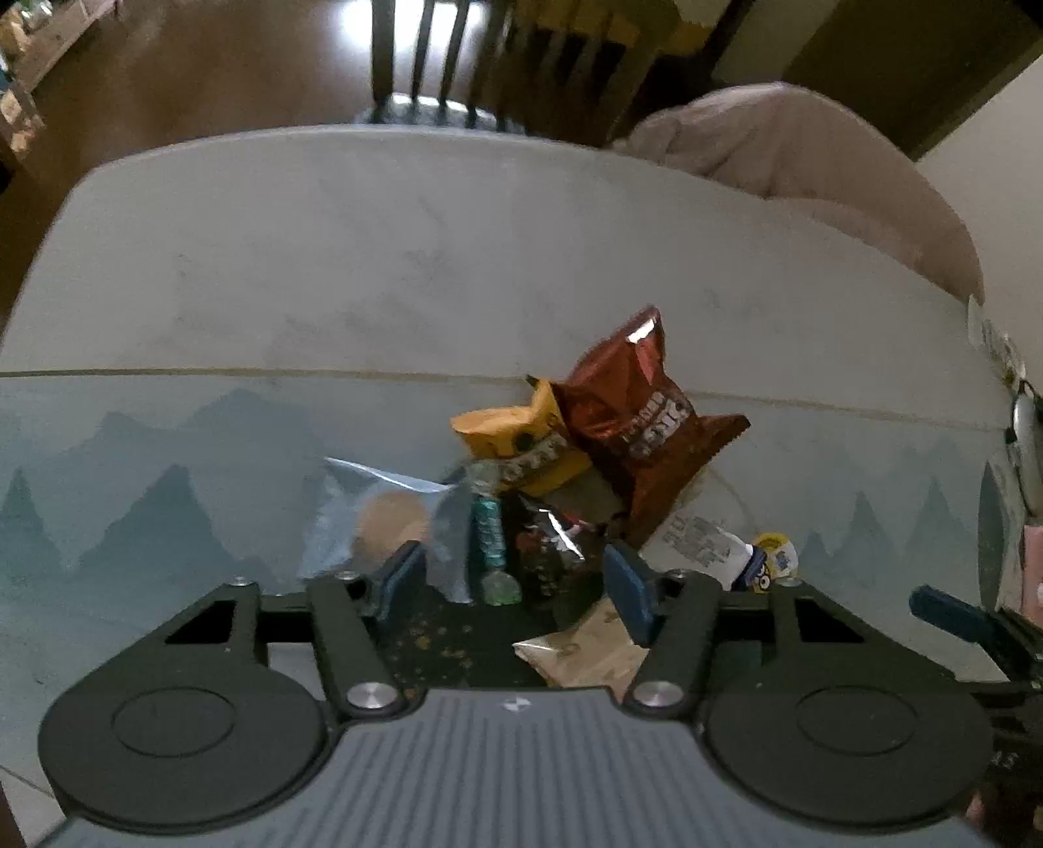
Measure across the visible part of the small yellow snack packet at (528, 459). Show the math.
True span ≈ 4.8 cm
Edge pixels: (502, 408), (545, 492)
Span in pixels = √((545 - 502)² + (492 - 408)²) = 94 px
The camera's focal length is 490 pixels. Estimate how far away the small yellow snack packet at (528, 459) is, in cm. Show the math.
Depth = focal length × true span / span in pixels = 490 × 4.8 / 94 = 25.0 cm
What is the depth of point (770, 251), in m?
0.329
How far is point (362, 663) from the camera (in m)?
0.068
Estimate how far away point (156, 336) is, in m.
0.220
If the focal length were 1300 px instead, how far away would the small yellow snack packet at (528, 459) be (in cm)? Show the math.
Depth = focal length × true span / span in pixels = 1300 × 4.8 / 94 = 66.4 cm
